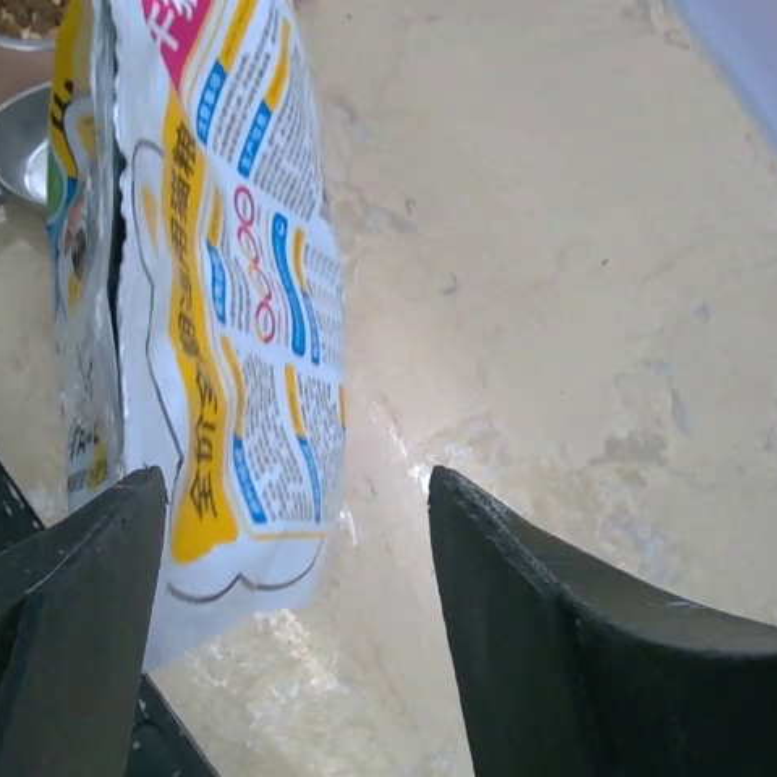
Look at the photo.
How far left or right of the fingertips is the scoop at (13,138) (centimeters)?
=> My estimate is 18.5 cm to the left.
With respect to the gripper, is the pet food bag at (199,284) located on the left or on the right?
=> I'd say left.
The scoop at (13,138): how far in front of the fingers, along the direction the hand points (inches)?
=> Estimated 14.0 in.
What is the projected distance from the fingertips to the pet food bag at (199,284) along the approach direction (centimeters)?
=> About 11.5 cm.
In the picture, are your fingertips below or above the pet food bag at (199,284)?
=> The fingertips appear below the pet food bag at (199,284) in the picture.
